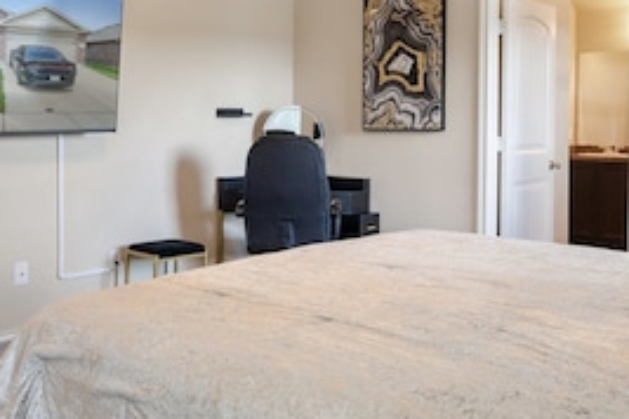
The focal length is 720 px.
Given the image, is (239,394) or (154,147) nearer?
(239,394)

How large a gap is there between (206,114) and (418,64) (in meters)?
1.45

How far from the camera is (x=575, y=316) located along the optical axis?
1.73m

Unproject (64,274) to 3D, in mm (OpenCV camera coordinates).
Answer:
(-1421, 355, 4076)

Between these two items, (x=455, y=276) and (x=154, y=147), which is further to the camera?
(x=154, y=147)

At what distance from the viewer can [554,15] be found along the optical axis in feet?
16.6

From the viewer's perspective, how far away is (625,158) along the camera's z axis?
19.6 feet

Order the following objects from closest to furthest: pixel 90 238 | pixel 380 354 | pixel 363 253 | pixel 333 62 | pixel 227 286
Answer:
1. pixel 380 354
2. pixel 227 286
3. pixel 363 253
4. pixel 90 238
5. pixel 333 62

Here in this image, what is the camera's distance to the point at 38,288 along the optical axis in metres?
3.96

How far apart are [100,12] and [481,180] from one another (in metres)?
2.49

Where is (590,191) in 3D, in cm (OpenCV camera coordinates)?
(231, -17, 614)

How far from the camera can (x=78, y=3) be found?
3736 mm

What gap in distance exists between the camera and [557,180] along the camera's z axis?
5.23m

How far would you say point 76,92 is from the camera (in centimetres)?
385

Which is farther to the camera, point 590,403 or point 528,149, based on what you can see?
point 528,149

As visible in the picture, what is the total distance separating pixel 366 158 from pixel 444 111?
0.69 meters

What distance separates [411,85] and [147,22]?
1.77 m

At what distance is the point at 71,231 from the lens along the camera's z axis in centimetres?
409

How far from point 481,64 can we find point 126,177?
231 cm

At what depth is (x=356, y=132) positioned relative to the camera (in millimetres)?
5080

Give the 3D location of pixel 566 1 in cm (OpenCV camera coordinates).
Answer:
(188, -157, 531)

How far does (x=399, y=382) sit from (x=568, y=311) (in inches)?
26.4

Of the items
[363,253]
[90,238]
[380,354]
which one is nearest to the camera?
[380,354]
